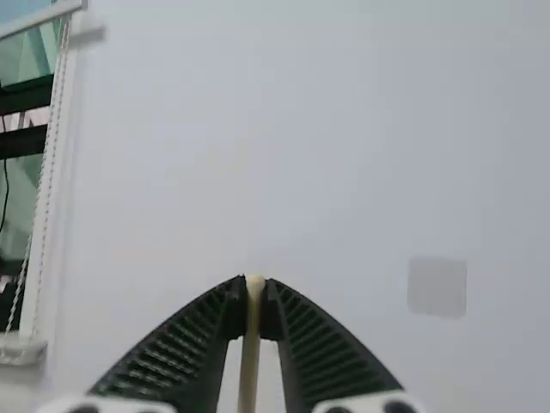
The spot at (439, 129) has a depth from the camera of 41.2 centimetres.
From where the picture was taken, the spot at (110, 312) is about 50.5 centimetres away.
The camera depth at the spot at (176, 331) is 9.4 centimetres.
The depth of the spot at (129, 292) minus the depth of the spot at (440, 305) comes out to 11.7 centimetres.
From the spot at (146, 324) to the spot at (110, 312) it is 5.7 centimetres.
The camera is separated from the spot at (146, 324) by 48.5 centimetres.
